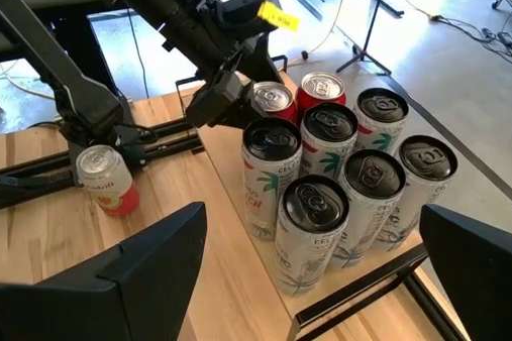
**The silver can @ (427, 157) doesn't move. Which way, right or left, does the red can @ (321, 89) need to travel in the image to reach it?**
right

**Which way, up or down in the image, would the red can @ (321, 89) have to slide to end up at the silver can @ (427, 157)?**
down

